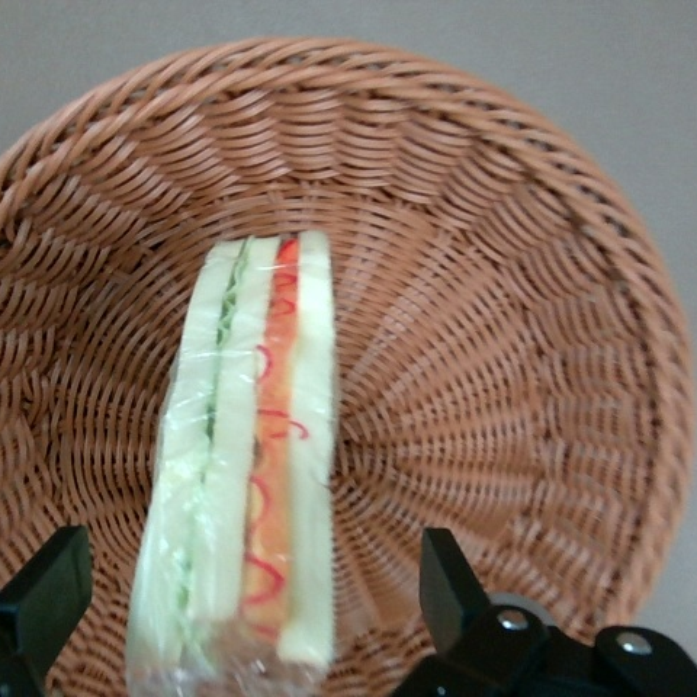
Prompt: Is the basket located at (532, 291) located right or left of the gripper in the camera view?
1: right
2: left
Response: 1

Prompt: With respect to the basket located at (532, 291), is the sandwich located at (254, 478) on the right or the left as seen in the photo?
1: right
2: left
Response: 2

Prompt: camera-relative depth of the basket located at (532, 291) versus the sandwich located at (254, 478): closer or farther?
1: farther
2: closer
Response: 1

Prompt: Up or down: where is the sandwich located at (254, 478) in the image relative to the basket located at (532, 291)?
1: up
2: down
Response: 2

